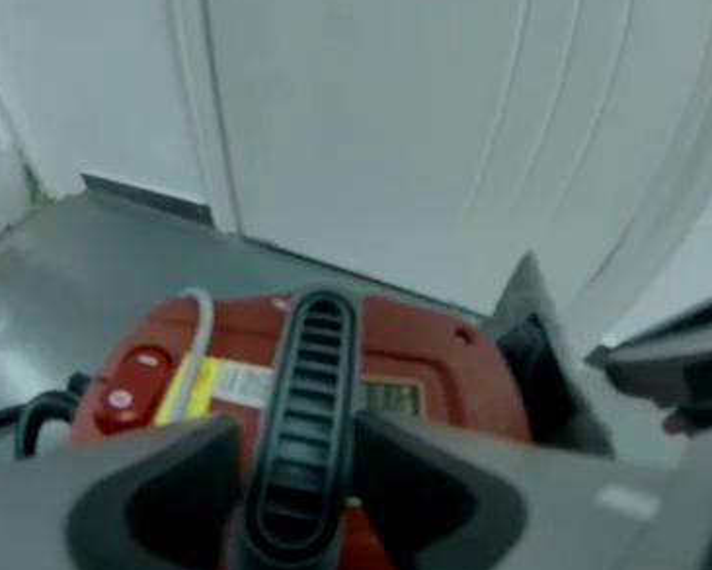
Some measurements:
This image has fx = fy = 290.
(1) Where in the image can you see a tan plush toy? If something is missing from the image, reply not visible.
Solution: not visible
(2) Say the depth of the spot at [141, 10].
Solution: Its depth is about 40.5 centimeters.
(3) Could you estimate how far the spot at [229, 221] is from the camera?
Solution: 79.5 centimeters, roughly.
